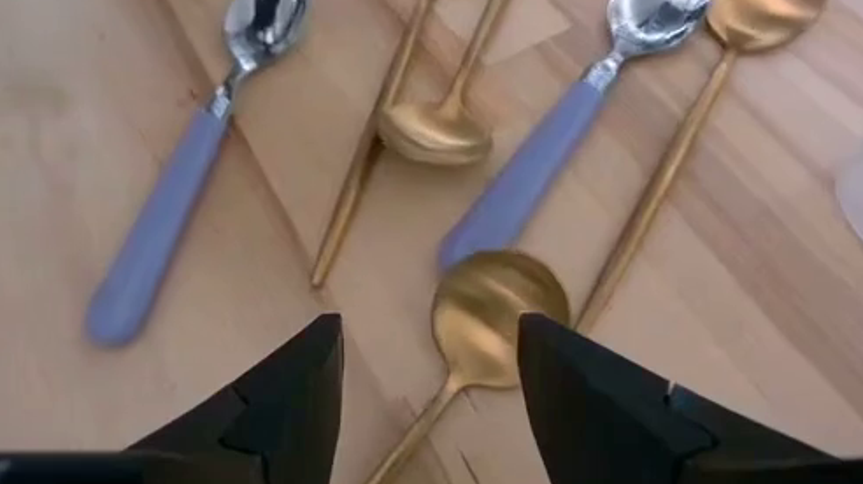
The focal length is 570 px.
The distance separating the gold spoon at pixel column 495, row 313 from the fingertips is 2 inches.
